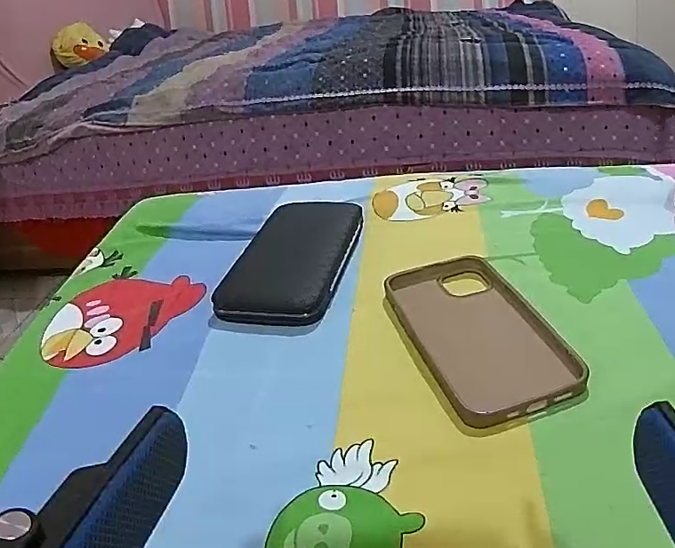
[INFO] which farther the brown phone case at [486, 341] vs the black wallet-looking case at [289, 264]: The black wallet-looking case
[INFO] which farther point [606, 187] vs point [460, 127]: Point [460, 127]
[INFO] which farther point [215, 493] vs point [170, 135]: Point [170, 135]
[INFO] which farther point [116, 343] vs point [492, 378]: Point [116, 343]
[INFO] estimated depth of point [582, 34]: 123 cm
